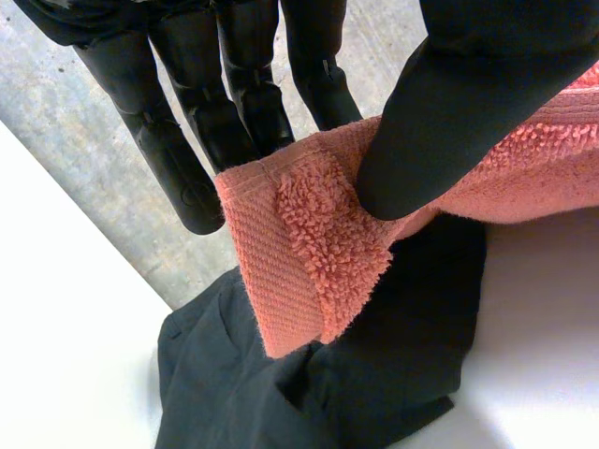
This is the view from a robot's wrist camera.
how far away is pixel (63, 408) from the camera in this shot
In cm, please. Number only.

33.9

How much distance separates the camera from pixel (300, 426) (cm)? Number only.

21.6

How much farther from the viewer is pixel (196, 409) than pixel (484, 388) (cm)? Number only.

11.4

